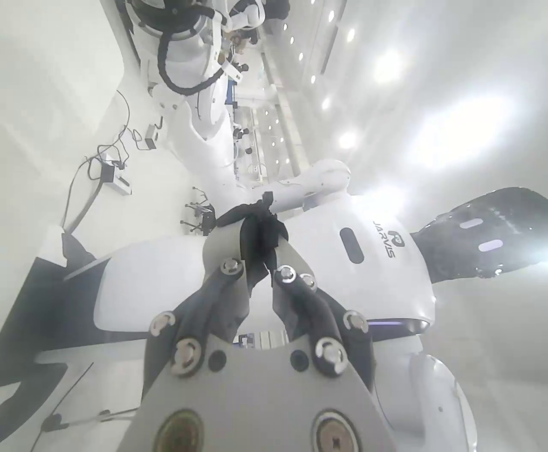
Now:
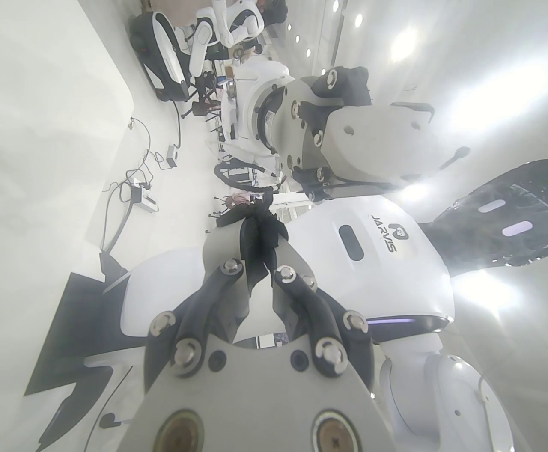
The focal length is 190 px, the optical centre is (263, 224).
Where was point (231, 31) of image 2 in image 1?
[231, 15]
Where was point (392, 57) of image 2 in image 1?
[377, 77]
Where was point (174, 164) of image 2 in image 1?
[153, 146]
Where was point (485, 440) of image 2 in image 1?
[464, 434]
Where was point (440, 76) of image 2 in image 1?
[416, 102]
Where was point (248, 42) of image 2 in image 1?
[246, 31]
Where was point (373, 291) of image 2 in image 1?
[370, 294]
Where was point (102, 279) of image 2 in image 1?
[64, 264]
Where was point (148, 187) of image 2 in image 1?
[122, 167]
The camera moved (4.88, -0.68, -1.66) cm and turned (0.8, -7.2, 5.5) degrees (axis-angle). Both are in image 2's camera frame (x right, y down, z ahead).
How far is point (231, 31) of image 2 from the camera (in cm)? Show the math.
In image 1: (231, 15)
Lens distortion: small
Corrected for the turn = (231, 15) rotated by (-0.8, 7.2, -5.5) degrees = (236, 27)
Parallax in x = 236 - 231 = 5 px, too small to triangulate
Depth by eye: about 184.0 cm
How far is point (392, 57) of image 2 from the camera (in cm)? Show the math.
In image 1: (377, 77)
Lens distortion: small
Corrected for the turn = (377, 77) rotated by (-0.8, 7.2, -5.5) degrees = (394, 57)
Parallax in x = 394 - 392 = 2 px, too small to triangulate
Depth by eye: about 353.0 cm
